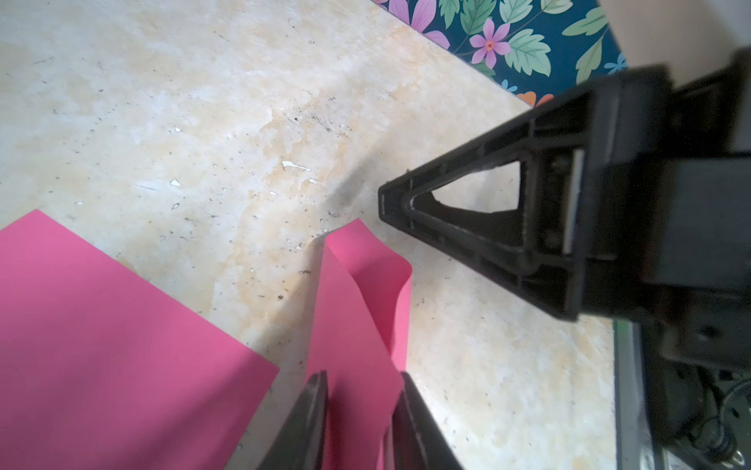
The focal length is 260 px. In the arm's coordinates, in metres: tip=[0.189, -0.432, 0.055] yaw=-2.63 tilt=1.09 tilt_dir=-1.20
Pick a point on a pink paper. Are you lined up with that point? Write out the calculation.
Pink paper: pixel (129, 385)
Spot straight below the gripper: (363, 384)
Offset right in the image ≈ -0.091 m
Offset up in the image ≈ 0.002 m
Image right, in the arm's axes = (cos(yaw), sin(yaw)) = (cos(-2.63), sin(-2.63)) = (-0.872, -0.490)
Image up, in the arm's axes = (-sin(yaw), cos(yaw)) = (0.490, -0.872)
Move = offset right × image right + offset up × image up = -0.091 × (-0.872, -0.490) + 0.002 × (0.490, -0.872) = (0.080, 0.043) m
New position = tip + move = (0.189, -0.432) + (0.080, 0.043) = (0.269, -0.389) m
Distance to move = √(0.080² + 0.043²) = 0.091 m
Lined up (within 0.02 m)? 0.091 ≥ 0.02, so no
